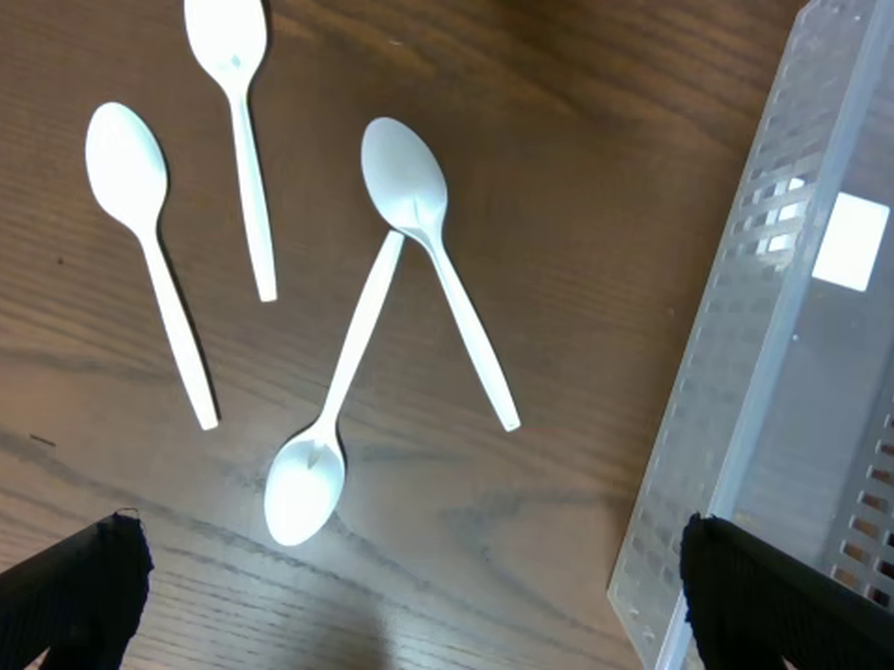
Estimate the left/right move needed to align the gripper with the white spoon near column 125, row 160. In m, please. Answer: Left: 0.138 metres
If you want to line up with the white bin near column 827, row 436, is it a left or a right move? Answer: Right
How far should the fingers shift up or down, in the wrist frame, to be in line with the white spoon near column 125, row 160 in m? Answer: Up: 0.020 metres
i need the depth for the white bin near column 827, row 436
In m, please. Answer: 0.310 metres
